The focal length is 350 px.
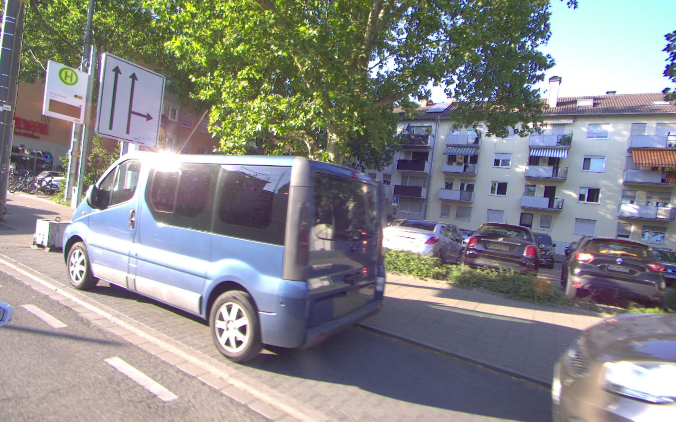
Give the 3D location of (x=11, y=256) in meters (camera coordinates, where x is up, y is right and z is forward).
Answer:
(-0.62, -5.84, 6.18)

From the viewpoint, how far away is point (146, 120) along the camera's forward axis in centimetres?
773

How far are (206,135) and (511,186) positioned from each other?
3230 cm

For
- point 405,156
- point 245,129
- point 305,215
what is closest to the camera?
point 305,215

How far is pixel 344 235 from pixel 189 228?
1551mm

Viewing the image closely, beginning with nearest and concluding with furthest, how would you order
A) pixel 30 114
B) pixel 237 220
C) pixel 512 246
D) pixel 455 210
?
pixel 237 220
pixel 512 246
pixel 30 114
pixel 455 210

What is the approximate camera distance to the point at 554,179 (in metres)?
31.4

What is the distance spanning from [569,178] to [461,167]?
9.48m

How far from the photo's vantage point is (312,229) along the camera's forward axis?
3.00 meters

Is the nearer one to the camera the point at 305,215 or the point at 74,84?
the point at 305,215

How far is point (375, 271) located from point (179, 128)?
36465mm

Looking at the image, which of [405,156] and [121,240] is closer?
[121,240]

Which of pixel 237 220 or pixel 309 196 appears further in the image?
pixel 237 220

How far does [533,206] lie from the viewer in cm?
3211

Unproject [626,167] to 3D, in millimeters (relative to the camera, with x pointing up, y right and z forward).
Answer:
(4381, 24668, 29893)

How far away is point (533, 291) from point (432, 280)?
6.67 ft

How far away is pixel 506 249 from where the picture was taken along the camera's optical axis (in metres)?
8.54

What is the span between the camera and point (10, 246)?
7.03 m

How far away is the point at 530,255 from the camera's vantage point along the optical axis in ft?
27.2

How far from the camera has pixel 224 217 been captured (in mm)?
3492

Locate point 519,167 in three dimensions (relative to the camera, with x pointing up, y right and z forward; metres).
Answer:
(5.01, 17.62, 34.01)

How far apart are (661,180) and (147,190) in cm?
3666

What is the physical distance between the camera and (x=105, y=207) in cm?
447
